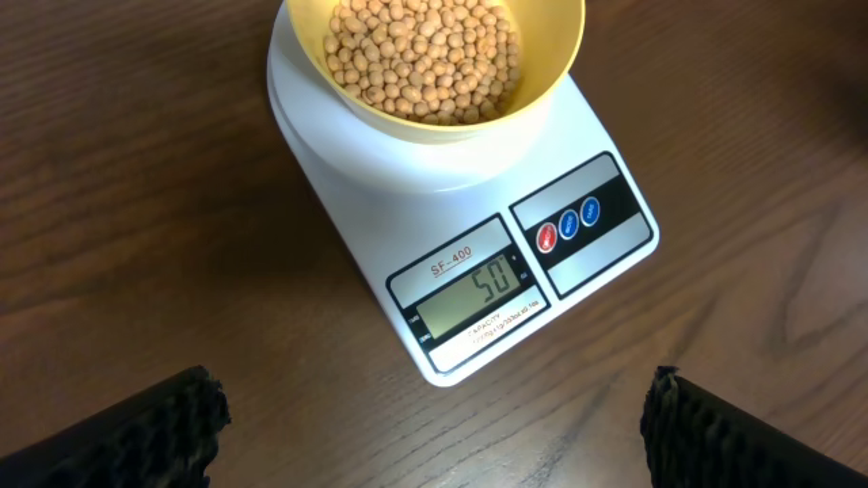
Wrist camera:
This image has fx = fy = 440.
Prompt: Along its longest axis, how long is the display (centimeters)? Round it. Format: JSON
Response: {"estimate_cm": 5}

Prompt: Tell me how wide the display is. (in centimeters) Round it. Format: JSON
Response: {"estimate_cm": 2}

